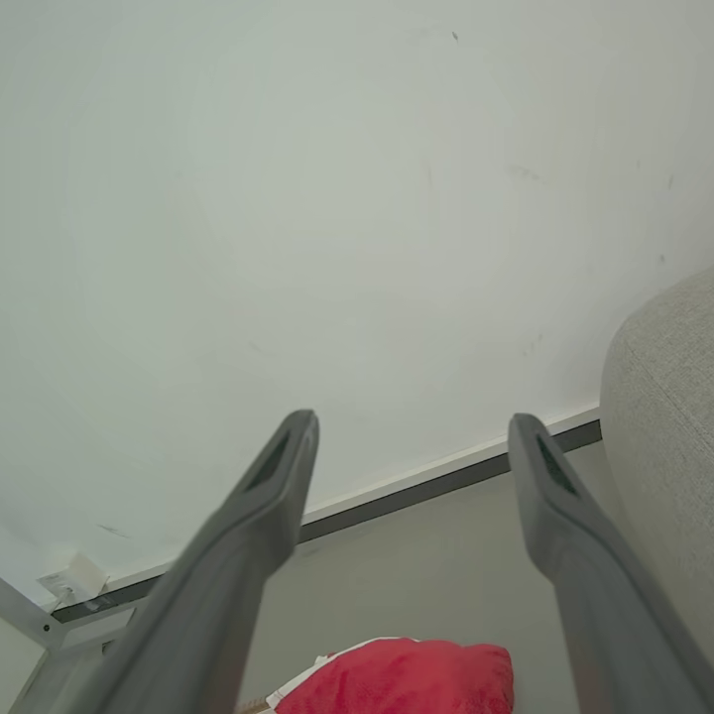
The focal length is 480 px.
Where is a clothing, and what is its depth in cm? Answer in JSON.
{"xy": [400, 678], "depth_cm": 43.2}
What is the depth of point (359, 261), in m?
0.638
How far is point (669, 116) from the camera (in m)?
0.544
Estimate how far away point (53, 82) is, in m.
0.531
